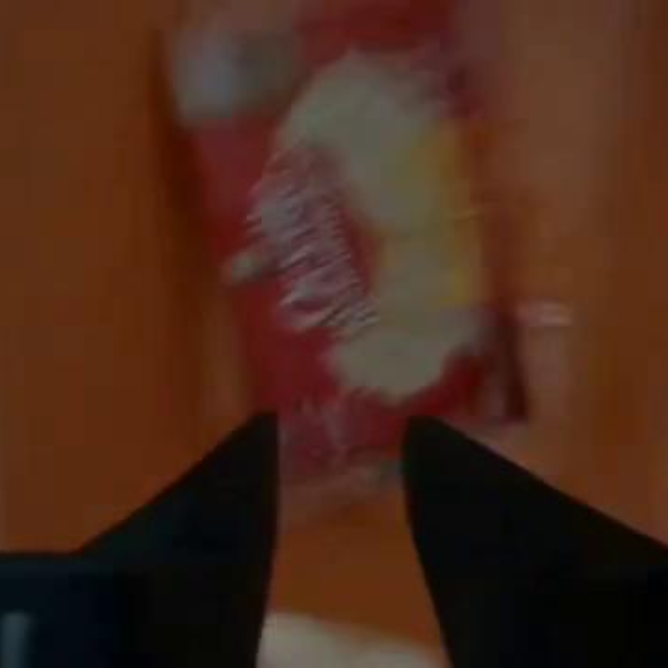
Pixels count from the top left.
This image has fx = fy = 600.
How far forward must the end effector still travel before its fingertips come level with the red popcorn bag located at (331, 104), in millimetres? No need to be exact. Reply in plain English. The axial distance from the jaws to the red popcorn bag located at (331, 104) is 114 millimeters.
vertical gripper-frame offset to the red popcorn bag located at (331, 104), in millimetres? No need to be exact. Reply in plain English. For the arm to point straight at the red popcorn bag located at (331, 104), its up/down shift in the gripper's own frame is 61 millimeters up.
